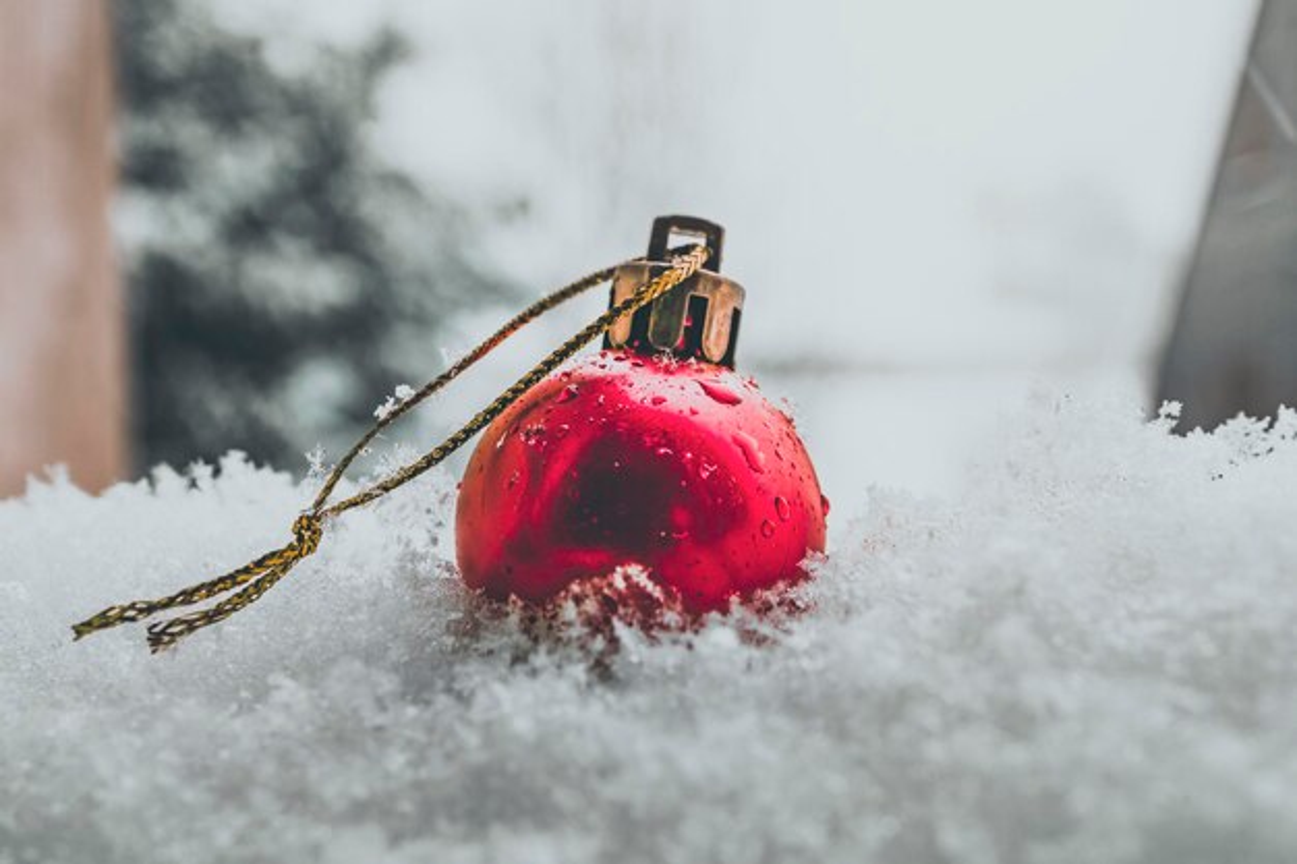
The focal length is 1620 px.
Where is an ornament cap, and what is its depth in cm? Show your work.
Pixel: (684, 305)
Opposite edges: (678, 357), (682, 216)
Apparent span = √((682 − 678)² + (357 − 216)²) = 141 px
True span ≈ 1.2 cm
Depth = focal length × true span ÷ apparent span = 1620 × 1.2 ÷ 141 = 13.8 cm
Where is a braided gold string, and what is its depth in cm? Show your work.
Pixel: (402, 475)
Opposite edges: (79, 637), (701, 245)
Apparent span = √((701 − 79)² + (637 − 245)²) = 735 px
True span ≈ 6.2 cm
Depth = focal length × true span ÷ apparent span = 1620 × 6.2 ÷ 735 = 13.7 cm
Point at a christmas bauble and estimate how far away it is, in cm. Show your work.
Pixel: (643, 467)
Opposite edges: (456, 529), (792, 421)
Apparent span = √((792 − 456)² + (529 − 421)²) = 353 px
True span ≈ 2.9 cm
Depth = focal length × true span ÷ apparent span = 1620 × 2.9 ÷ 353 = 13.3 cm
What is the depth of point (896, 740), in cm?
10.8
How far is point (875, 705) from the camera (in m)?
0.112
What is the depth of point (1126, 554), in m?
0.123
